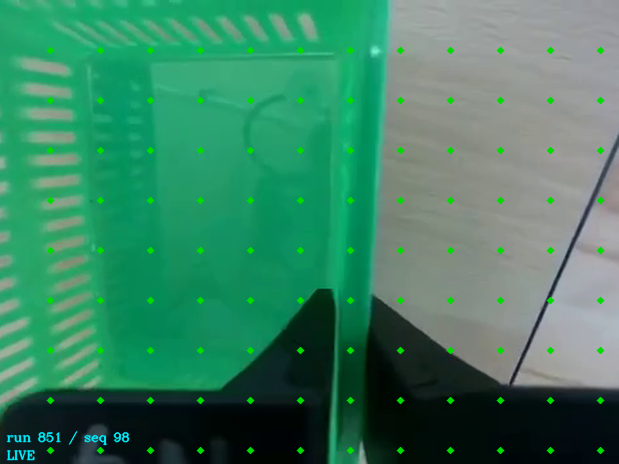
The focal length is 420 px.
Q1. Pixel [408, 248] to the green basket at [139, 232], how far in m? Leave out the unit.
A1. 0.122

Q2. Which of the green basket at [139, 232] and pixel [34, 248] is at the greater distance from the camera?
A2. green basket at [139, 232]

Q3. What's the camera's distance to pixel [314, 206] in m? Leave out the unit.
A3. 0.178

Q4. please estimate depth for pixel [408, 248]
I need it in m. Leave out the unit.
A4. 0.186

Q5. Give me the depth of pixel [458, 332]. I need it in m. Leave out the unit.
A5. 0.194

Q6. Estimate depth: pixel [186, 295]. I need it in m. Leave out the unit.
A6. 0.195

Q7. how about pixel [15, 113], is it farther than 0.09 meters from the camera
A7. yes

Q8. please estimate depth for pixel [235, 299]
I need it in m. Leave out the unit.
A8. 0.193

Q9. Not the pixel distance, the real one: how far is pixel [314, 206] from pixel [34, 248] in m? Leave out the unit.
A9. 0.113

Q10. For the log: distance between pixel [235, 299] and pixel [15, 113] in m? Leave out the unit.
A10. 0.114

